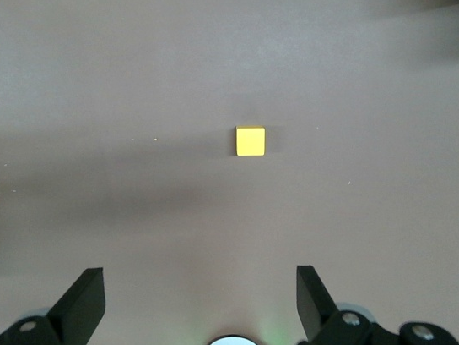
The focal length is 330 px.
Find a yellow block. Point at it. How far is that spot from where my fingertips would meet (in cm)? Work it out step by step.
Where the fingertips would meet: at (200, 272), depth: about 16.4 cm
Yellow block: at (251, 140), depth: about 58.8 cm
Forward = object depth - fingertip depth = 58.8 - 16.4 = 42.4 cm
Right of the fingertips: about 6.4 cm
Down from the fingertips: about -8.3 cm
Distance = sqrt(forward^2 + right^2 + down^2) = sqrt(42.4^2 + 6.4^2 + (-8.3)^2) = 43.7 cm
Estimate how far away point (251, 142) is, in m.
0.589
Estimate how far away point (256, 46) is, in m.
0.600
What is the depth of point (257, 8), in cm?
58.6
